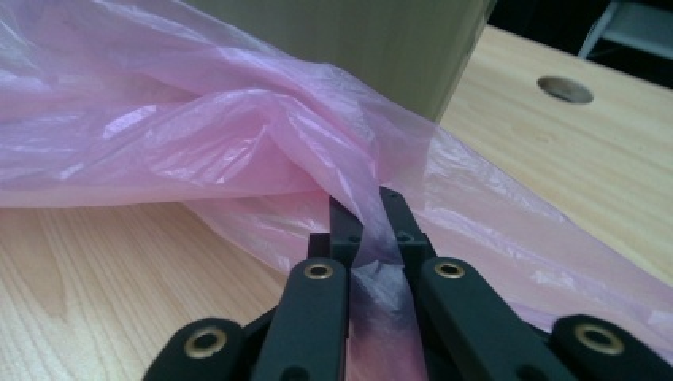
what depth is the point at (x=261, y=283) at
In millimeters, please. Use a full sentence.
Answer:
In this image, the depth of the point at (x=261, y=283) is roughly 164 millimeters.
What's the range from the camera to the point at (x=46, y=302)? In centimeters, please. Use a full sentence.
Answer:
The distance between the lens and the point at (x=46, y=302) is 15.0 centimeters.
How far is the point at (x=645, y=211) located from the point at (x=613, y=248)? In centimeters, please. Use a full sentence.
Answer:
The distance from the point at (x=645, y=211) to the point at (x=613, y=248) is 4.9 centimeters.
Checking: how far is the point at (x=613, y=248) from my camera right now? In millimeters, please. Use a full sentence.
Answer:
Relative to the camera, the point at (x=613, y=248) sits at a depth of 193 millimeters.
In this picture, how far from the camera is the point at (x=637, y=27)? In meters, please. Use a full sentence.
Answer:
Relative to the camera, the point at (x=637, y=27) sits at a depth of 1.415 meters.
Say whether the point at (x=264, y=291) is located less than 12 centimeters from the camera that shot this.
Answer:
no
